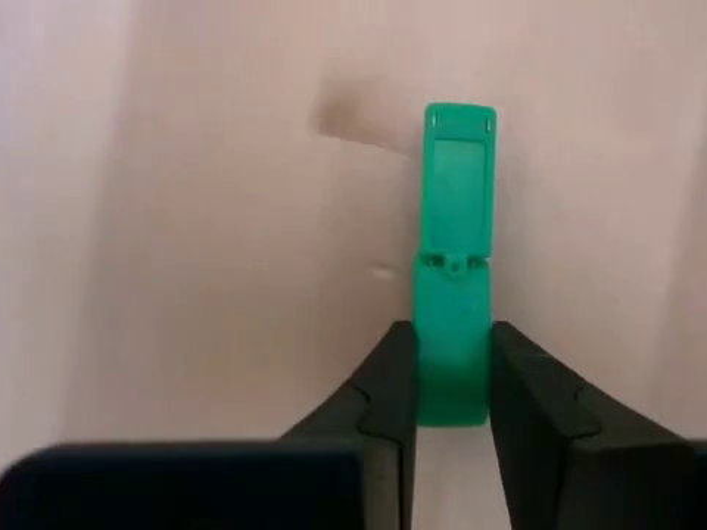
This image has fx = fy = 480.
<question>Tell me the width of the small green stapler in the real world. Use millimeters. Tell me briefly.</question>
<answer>The real-world width of the small green stapler is close to 16 millimetres.</answer>
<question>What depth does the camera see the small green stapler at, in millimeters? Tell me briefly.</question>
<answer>The small green stapler is at a depth of 101 millimetres.</answer>
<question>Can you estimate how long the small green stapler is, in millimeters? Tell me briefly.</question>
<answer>The length of the small green stapler is about 67 millimetres.</answer>
